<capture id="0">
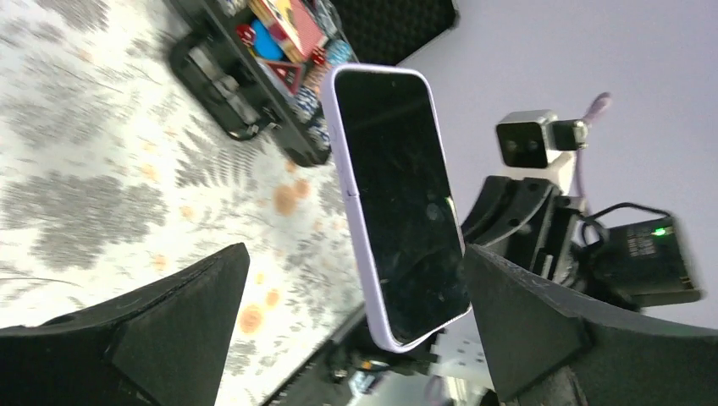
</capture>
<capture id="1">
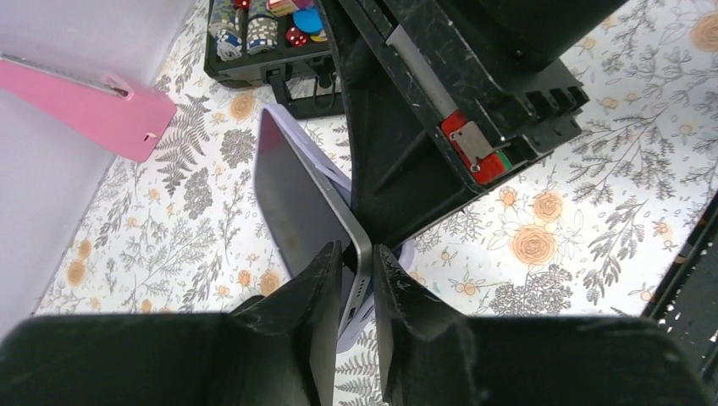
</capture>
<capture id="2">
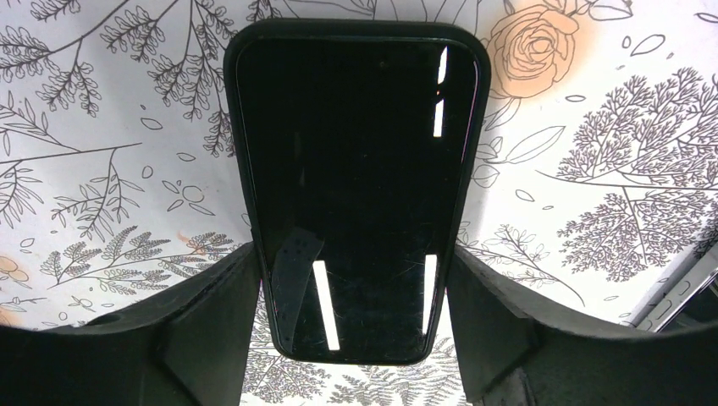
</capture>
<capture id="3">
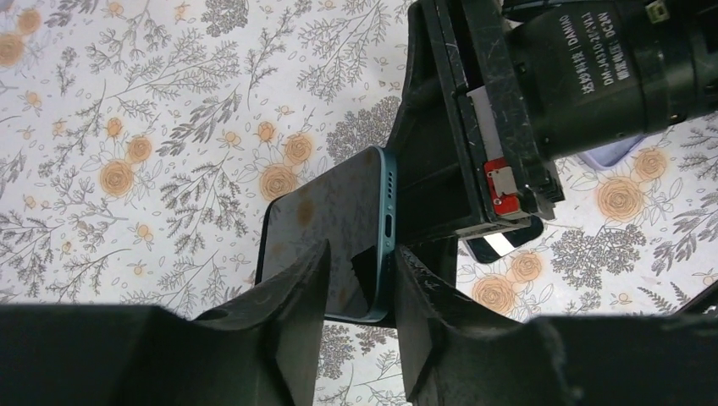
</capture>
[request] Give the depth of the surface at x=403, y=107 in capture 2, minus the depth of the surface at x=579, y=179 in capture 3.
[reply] -23.2 centimetres.
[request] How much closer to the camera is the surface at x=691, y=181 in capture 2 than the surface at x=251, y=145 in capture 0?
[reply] 36.4 centimetres.
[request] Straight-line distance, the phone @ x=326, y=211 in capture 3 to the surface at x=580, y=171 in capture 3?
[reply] 27.5 centimetres.
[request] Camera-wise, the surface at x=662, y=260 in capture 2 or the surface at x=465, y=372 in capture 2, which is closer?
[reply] The surface at x=465, y=372 in capture 2.
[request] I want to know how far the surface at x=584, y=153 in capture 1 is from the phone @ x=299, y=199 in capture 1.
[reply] 31.3 centimetres.
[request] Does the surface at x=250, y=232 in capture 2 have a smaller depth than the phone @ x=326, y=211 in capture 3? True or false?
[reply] True.
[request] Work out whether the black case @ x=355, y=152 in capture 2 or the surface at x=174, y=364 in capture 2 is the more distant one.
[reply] The black case @ x=355, y=152 in capture 2.
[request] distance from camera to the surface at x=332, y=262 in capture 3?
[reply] 16.9 centimetres.
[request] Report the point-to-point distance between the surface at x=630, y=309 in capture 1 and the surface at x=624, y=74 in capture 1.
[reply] 22.8 centimetres.
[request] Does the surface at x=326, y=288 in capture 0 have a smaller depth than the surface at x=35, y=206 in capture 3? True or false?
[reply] False.
